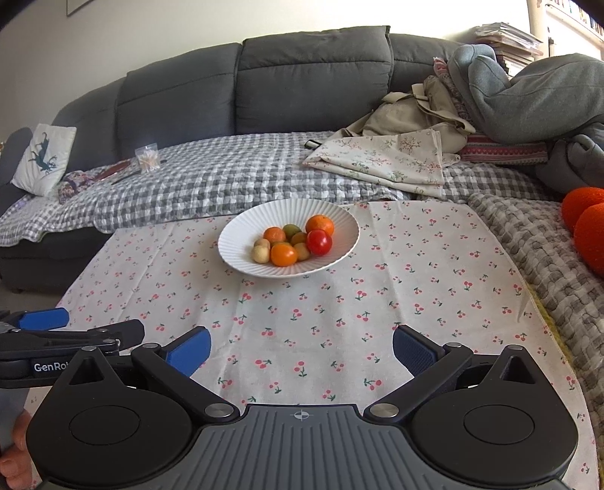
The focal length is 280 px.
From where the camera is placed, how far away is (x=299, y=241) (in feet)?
1.408

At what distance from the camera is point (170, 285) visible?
412mm

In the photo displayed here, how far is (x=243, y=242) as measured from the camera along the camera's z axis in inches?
17.36

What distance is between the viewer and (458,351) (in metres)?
0.081

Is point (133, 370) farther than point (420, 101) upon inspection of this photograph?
No

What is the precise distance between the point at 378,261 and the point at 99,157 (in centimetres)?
131.4

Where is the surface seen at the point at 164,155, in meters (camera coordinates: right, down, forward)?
(-0.497, -0.379, 0.872)

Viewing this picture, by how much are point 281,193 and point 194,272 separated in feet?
0.773

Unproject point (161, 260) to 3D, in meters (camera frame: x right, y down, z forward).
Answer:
(-0.257, 0.000, 0.468)

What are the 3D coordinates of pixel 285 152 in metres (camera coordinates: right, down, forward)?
(-0.047, -0.289, 0.713)

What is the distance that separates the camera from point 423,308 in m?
0.329

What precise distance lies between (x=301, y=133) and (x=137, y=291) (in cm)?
74.8

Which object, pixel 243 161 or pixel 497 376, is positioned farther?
pixel 243 161

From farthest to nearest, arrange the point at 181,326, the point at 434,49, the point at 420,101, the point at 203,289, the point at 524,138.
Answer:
the point at 434,49
the point at 420,101
the point at 524,138
the point at 203,289
the point at 181,326

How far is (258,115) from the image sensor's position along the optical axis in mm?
923

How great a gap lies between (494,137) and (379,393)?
2.054 ft

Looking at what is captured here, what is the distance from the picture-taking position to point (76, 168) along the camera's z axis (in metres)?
0.990

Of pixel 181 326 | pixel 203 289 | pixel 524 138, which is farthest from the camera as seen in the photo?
pixel 524 138

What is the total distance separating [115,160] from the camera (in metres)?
1.030

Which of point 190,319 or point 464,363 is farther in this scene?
point 190,319

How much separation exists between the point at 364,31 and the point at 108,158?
1.227 m

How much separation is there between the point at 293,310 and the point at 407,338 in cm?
24.8

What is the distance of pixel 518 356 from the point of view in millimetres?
67
